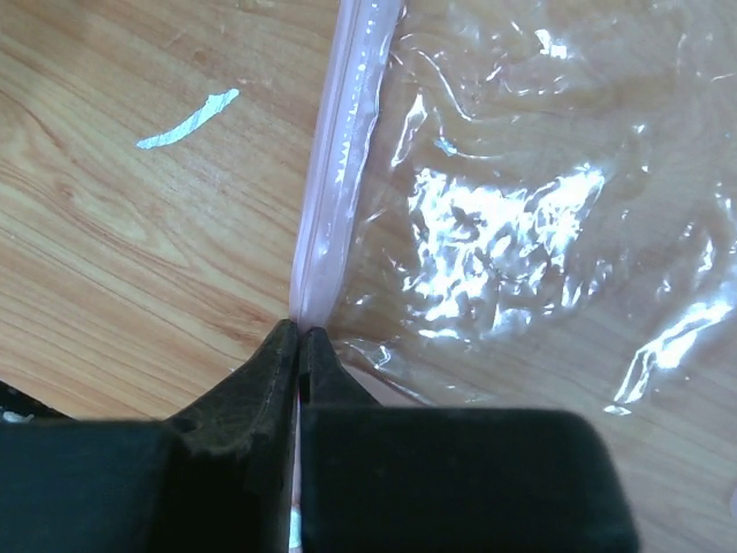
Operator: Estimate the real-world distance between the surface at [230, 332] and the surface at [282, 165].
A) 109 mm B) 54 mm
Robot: B
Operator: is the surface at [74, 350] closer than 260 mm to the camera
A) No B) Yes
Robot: B
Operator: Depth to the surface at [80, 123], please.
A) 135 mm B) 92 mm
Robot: A
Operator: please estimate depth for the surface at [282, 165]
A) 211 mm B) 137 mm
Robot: B
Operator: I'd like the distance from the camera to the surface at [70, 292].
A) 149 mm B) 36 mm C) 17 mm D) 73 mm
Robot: A
